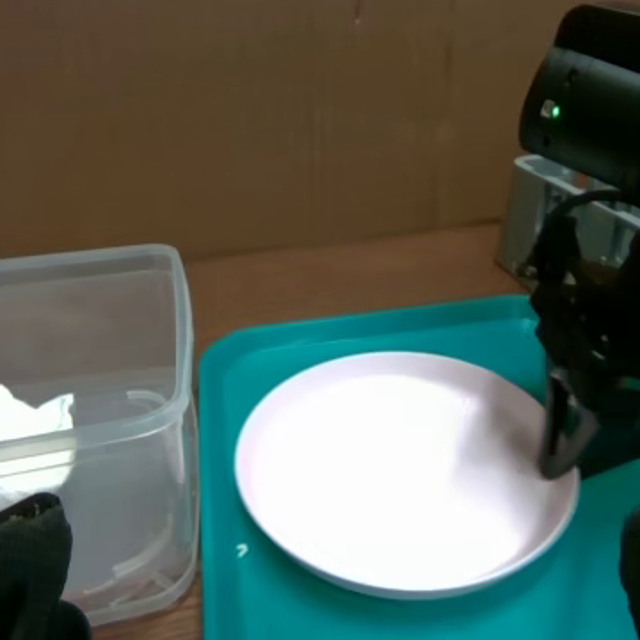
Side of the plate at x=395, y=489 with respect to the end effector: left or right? From the hand's current position, the plate at x=395, y=489 is to the right.
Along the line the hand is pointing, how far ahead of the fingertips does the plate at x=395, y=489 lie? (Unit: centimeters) The plate at x=395, y=489 lies ahead of the gripper tips, along the gripper axis, by 17.5 centimeters.
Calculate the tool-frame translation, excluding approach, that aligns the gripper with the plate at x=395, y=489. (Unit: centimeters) The sideways and vertical offset from the gripper's axis to the plate at x=395, y=489 is 2.6 centimeters to the right and 15.1 centimeters down.
